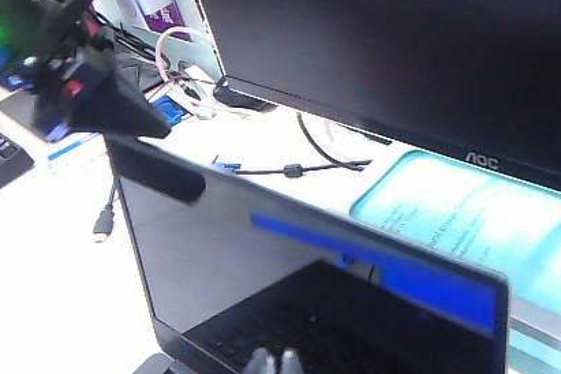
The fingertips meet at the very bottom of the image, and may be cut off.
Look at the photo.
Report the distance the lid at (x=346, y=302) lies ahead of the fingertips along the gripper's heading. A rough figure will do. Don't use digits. seven inches
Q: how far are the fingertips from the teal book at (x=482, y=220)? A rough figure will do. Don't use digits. sixteen inches
